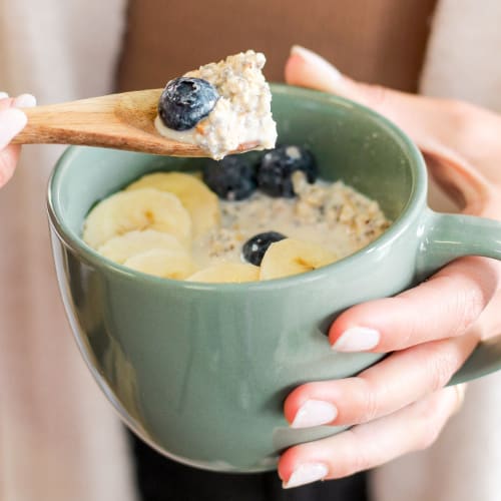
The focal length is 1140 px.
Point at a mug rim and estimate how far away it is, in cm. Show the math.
Position in the image: (261, 285)
Edges: (62, 239), (426, 179)
Span in pixels = √((426 - 62)² + (239 - 179)²) = 369 px
Physical span ≈ 9.9 cm
Depth = focal length × physical span / span in pixels = 1140 × 9.9 / 369 = 30.6 cm
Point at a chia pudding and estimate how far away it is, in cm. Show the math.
Position in the image: (233, 220)
Edges: (83, 229), (384, 214)
Span in pixels = √((384 - 83)² + (229 - 214)²) = 301 px
Physical span ≈ 9.6 cm
Depth = focal length × physical span / span in pixels = 1140 × 9.6 / 301 = 36.4 cm
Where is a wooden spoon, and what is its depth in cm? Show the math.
Position in the image: (106, 125)
Edges: (28, 119), (257, 143)
Span in pixels = √((257 - 28)² + (143 - 119)²) = 230 px
Physical span ≈ 6.2 cm
Depth = focal length × physical span / span in pixels = 1140 × 6.2 / 230 = 30.7 cm
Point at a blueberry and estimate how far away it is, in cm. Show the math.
Position in the image: (186, 102)
Edges: (160, 117), (213, 86)
Span in pixels = √((213 - 160)² + (117 - 86)²) = 61 px
Physical span ≈ 1.6 cm
Depth = focal length × physical span / span in pixels = 1140 × 1.6 / 61 = 29.9 cm
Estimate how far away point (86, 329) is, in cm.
31.4
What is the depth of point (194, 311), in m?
0.29
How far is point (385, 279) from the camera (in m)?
0.30
